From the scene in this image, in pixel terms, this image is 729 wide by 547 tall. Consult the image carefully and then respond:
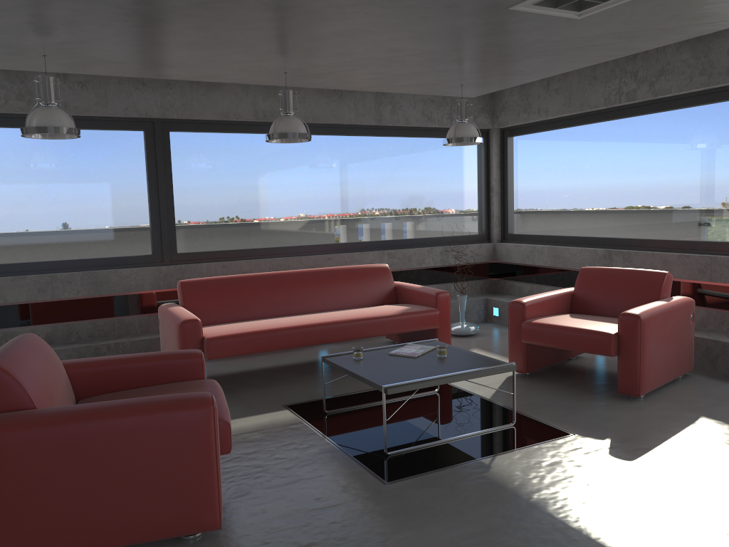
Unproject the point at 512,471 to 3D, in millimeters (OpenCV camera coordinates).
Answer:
(839, 1116, 3567)

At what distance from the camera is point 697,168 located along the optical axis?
5.95m

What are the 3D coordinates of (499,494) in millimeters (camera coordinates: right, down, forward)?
(702, 1151, 3287)

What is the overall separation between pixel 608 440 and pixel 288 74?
12.3 feet

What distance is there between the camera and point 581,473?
350 cm

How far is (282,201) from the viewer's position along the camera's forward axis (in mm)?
7143

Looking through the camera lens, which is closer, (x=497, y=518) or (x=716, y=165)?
(x=497, y=518)

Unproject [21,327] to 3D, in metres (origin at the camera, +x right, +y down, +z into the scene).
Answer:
(-3.22, 0.50, 5.91)

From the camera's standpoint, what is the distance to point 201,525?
2.90 m

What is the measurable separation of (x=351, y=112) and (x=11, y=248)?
3.81 metres

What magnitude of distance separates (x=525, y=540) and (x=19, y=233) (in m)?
5.31

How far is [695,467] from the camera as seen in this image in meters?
3.54

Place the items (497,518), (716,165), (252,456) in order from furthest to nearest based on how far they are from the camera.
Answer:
(716,165) > (252,456) > (497,518)

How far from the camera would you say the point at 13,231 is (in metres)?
5.95

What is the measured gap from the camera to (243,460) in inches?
151

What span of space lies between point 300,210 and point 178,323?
102 inches

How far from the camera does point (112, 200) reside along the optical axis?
6.33 metres

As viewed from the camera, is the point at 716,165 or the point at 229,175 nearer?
the point at 716,165

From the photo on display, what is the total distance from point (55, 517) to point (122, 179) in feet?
14.1

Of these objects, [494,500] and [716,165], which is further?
[716,165]

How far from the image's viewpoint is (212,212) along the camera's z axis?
6791mm

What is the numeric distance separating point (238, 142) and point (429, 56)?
2750mm

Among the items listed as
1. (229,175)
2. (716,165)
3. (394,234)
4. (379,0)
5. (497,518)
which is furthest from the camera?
(394,234)
